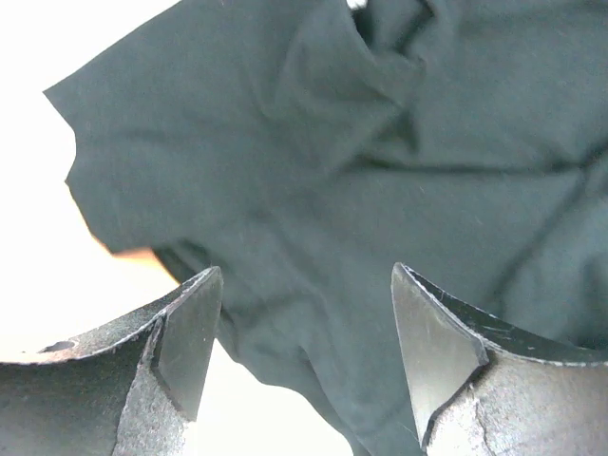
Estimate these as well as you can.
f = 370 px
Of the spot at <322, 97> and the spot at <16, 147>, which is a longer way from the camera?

the spot at <16, 147>

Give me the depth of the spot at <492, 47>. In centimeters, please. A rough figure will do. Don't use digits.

eighteen centimetres

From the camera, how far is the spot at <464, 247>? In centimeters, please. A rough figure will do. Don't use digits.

twenty-three centimetres

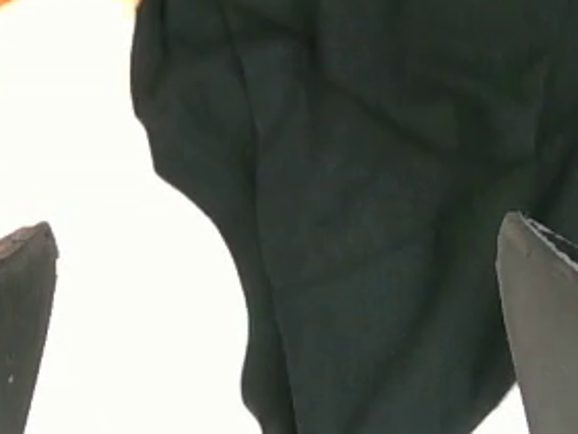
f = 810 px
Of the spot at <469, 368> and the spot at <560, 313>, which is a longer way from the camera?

the spot at <469, 368>

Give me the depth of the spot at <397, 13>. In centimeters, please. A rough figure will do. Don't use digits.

thirty-two centimetres

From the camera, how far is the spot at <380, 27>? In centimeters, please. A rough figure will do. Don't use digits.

thirty-two centimetres

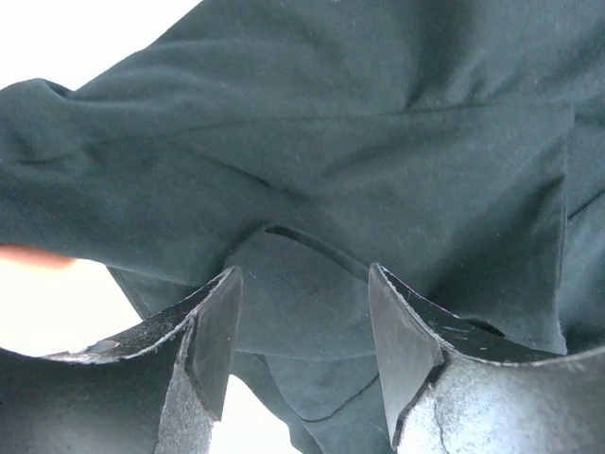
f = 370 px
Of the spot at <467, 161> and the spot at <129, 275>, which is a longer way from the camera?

the spot at <129, 275>

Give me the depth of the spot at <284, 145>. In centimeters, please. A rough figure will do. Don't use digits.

thirteen centimetres

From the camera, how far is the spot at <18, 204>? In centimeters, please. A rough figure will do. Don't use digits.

twelve centimetres

